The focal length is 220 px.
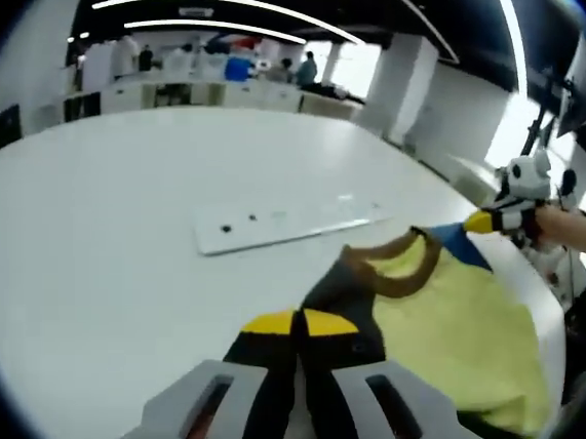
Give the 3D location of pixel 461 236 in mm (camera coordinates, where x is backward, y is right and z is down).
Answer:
(-239, 236, 24)

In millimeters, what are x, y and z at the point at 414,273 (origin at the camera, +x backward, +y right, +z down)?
(-189, 120, 54)

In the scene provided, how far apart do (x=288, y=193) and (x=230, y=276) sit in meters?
0.150

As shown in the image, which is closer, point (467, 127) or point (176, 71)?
point (176, 71)

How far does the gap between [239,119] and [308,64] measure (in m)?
4.253

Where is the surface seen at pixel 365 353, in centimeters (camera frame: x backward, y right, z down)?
(-6.7, 2.7, 5.0)

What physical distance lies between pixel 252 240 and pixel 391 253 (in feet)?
0.459

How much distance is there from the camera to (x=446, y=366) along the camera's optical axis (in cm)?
11.2

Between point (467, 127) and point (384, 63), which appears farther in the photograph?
point (384, 63)

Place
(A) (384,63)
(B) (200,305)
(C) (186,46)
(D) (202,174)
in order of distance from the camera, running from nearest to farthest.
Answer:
(B) (200,305)
(D) (202,174)
(A) (384,63)
(C) (186,46)

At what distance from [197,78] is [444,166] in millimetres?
4257

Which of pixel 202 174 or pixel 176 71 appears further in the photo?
pixel 176 71

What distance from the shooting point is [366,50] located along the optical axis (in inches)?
145.08

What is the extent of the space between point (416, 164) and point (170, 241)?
0.740 metres

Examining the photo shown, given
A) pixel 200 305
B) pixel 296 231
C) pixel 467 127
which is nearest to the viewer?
pixel 200 305

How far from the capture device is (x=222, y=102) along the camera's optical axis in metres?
1.723

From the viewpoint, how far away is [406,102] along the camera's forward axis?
3.080 m

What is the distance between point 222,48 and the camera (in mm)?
3872

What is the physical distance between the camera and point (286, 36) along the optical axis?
4.422m

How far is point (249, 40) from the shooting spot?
13.805 feet

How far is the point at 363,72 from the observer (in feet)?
12.829

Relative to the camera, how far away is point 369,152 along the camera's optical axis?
576mm

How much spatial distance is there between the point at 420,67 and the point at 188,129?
13.934 ft
